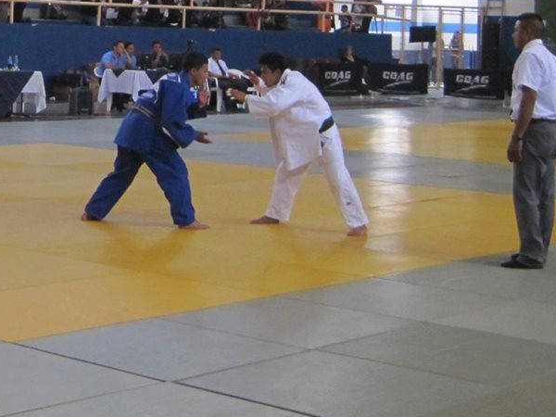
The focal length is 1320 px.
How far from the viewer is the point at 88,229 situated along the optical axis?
1203cm

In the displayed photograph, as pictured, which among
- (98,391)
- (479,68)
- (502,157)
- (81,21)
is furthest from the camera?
(479,68)

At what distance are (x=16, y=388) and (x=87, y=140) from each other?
48.0 feet

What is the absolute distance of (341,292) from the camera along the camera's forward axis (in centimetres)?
950

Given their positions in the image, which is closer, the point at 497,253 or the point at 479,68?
the point at 497,253

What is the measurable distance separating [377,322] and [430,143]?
13477 mm

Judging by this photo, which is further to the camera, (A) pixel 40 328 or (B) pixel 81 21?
(B) pixel 81 21

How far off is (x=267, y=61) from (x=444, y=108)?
19.6 metres

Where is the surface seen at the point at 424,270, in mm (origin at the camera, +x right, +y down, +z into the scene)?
(1155, 483, 10466)

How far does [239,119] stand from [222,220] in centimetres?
1407

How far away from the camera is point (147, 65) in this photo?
2934 centimetres

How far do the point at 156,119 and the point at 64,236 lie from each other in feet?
4.55

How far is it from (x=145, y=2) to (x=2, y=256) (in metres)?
23.5

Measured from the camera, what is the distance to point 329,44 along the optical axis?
120 ft

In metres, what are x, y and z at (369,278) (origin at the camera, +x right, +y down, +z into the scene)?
(0.69, 0.53, 10.08)

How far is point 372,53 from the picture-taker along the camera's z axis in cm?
3799

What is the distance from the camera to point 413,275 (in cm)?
1022

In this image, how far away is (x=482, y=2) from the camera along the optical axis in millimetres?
44536

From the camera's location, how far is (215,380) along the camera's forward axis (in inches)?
274

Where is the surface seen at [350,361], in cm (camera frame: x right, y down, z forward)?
(41, 86, 746)

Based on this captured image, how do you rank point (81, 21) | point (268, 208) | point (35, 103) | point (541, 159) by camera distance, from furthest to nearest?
point (81, 21) → point (35, 103) → point (268, 208) → point (541, 159)

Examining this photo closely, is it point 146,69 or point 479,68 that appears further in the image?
point 479,68

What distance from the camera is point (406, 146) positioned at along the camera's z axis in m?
20.9
